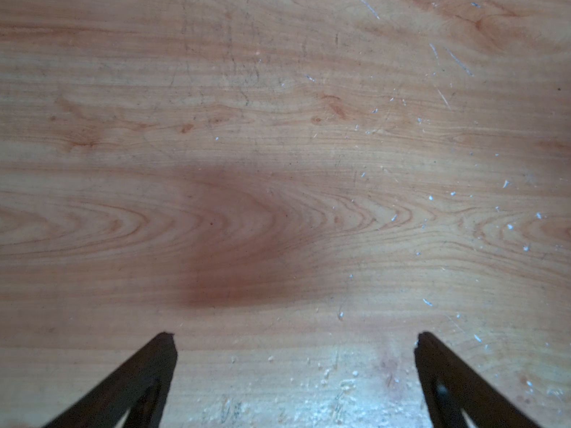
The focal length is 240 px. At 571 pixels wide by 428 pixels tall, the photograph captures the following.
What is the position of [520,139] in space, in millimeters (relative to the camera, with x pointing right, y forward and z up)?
(194, 192, 57)

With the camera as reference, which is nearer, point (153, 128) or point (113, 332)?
point (113, 332)

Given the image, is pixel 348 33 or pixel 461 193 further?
pixel 348 33

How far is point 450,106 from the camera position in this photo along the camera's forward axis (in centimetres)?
19.4

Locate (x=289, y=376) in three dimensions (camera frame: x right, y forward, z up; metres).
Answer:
(0.003, 0.154, -0.094)

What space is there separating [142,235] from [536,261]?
0.281m

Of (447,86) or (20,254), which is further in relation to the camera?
(447,86)

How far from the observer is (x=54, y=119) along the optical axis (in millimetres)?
176

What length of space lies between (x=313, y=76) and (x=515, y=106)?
6.81 inches

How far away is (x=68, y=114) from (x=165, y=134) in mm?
69

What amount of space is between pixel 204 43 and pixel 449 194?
0.221m

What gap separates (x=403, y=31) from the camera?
205mm

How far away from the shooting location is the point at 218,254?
0.541ft

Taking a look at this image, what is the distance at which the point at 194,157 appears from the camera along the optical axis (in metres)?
0.176

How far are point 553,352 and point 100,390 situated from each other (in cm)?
25.8

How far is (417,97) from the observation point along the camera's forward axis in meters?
0.195

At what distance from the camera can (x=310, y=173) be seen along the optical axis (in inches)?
7.01

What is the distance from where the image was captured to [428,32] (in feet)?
0.678

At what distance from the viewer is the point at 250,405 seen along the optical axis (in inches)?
5.92

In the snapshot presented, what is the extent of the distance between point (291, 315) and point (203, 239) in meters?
0.075

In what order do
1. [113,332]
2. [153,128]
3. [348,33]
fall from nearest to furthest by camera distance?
[113,332]
[153,128]
[348,33]

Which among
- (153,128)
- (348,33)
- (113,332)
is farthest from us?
(348,33)

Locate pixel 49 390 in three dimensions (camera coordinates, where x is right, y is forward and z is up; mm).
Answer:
(-136, 147, -95)
